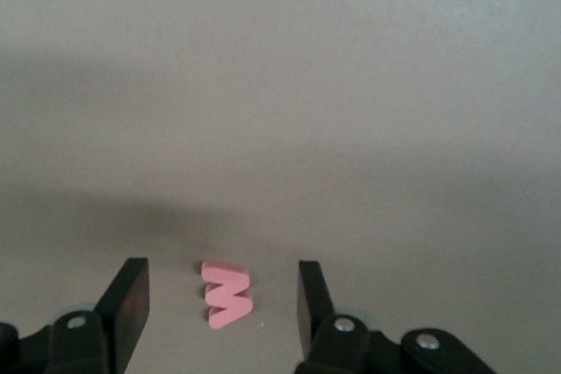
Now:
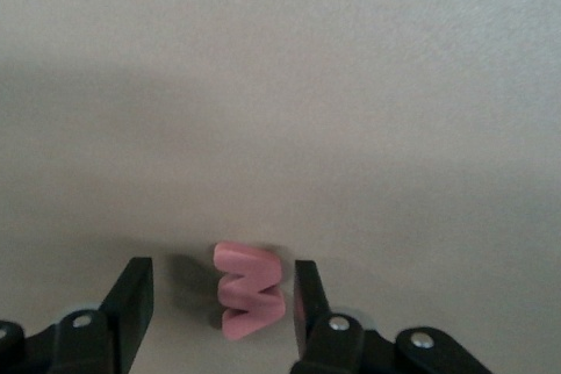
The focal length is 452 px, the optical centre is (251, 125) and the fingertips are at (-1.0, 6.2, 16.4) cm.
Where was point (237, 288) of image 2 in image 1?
[218, 292]
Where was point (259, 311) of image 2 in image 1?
[234, 308]
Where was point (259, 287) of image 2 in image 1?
[234, 291]
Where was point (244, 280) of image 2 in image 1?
[224, 287]
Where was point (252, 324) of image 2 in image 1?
[229, 318]
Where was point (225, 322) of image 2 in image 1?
[210, 317]
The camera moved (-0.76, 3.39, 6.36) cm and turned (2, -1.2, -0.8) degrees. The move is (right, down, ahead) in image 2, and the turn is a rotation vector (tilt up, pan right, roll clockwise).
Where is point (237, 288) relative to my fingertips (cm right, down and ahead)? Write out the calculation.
In image 1: (218, 292)
Lens distortion: small
Corrected for the turn = (218, 292) rotated by (-2, 1.2, 0.8) degrees = (225, 310)
Parallax in y = 310 - 288 = 22 px
Pixels from centre = 310 - 125 = 185 px
Depth = (focal length * move down - pixels from centre * move ahead) / parallax = (452 * 3.39 - 185 * 6.36) / 22 = (1532.28 - 1176.6) / 22 = 355.68 / 22 = 16.2 cm
Right of the camera = (x - centre x) * depth / focal length = (237 - 251) * 16.2 / 452 = -0.5 cm
Down from the camera = (y - centre y) * depth / focal length = (288 - 125) * 16.2 / 452 = 5.8 cm
Offset = (right, down, depth) - fingertips = (-0.5, 5.8, 16.2) - (-1.0, 6.2, 16.4) = (0.5, -0.4, -0.2) cm
Would the fingertips close on that exact spot? yes
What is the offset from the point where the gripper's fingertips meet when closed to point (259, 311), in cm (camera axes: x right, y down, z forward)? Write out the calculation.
In image 1: (234, 308)
Lens distortion: small
Corrected for the turn = (234, 308) rotated by (-2, 1.2, 0.8) degrees = (241, 326)
Parallax in x = 241 - 259 = -18 px
Pixels from centre = 241 - 251 = -10 px
Depth = (focal length * move right - pixels from centre * move ahead) / parallax = (452 * (-0.76) - (-10) * 6.36) / (-18) = (-343.52 - (-63.6)) / (-18) = -279.92 / (-18) = 15.6 cm
Right of the camera = (x - centre x) * depth / focal length = (259 - 251) * 15.6 / 452 = 0.3 cm
Down from the camera = (y - centre y) * depth / focal length = (311 - 125) * 15.6 / 452 = 6.4 cm
Offset = (right, down, depth) - fingertips = (0.3, 6.4, 15.6) - (-1.0, 6.2, 16.4) = (1.3, 0.2, -0.8) cm
Would the fingertips close on that exact spot? yes
